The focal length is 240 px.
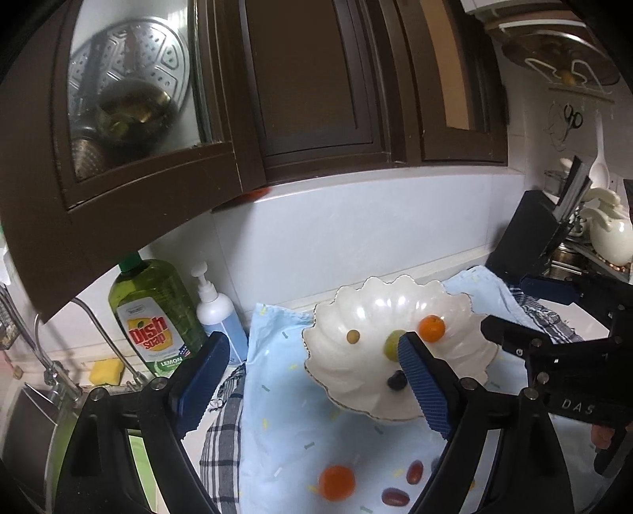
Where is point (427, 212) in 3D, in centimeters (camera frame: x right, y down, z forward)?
(21.8, -10.9, 42.4)

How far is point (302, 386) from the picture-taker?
0.336 metres

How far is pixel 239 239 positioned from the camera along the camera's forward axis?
36.1 centimetres

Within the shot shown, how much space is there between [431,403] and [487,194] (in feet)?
1.869

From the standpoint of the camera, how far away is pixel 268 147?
0.444m

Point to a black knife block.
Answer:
(530, 237)

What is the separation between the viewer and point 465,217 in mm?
458

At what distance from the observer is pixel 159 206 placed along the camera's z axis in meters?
0.188

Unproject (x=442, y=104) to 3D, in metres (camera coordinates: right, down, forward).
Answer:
(0.284, -0.363, 0.390)

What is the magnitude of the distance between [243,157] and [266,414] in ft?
1.163

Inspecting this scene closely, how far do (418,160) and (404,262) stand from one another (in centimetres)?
21.9

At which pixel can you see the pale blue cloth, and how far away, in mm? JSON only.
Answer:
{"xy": [285, 427], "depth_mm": 274}

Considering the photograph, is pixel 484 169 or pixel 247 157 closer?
pixel 247 157

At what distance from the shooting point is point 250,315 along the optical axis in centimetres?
42.3

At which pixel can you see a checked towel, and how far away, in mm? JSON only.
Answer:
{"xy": [222, 443], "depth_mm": 249}

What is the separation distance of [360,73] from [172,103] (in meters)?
0.401

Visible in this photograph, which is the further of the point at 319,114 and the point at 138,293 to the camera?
the point at 319,114

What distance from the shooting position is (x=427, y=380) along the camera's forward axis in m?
0.080

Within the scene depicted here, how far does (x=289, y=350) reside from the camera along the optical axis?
0.401m

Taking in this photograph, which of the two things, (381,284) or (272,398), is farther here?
(381,284)
